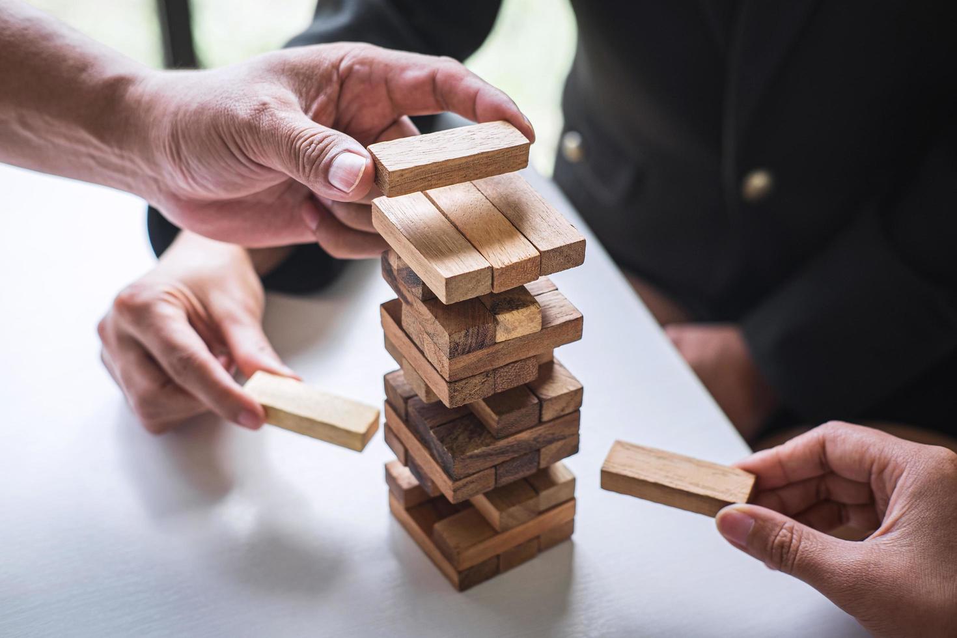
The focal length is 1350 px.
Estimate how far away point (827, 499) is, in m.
0.641
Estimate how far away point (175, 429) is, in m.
0.682
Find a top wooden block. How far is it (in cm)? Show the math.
Pixel: (449, 158)
Endpoints: (376, 169), (529, 142)
Apparent size = sqrt((529 - 376)**2 + (169 - 142)**2) = 155 px
Actual size ~ 6.3 cm
Depth = focal length * actual size / apparent size = 1350 * 6.3 / 155 = 54.9 cm
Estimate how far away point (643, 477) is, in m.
0.607
